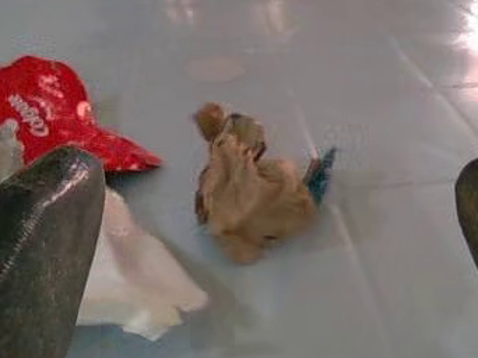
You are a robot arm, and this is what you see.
1. Give an estimate of the overall length of the brown ball. In inches, please. Just the number.
2.6
2. More than 3.4 inches wide: is that true of the brown ball? Return a boolean.
False
3. Where along the depth axis is the brown ball, counting from the camera in inches? Just the number.
9.9
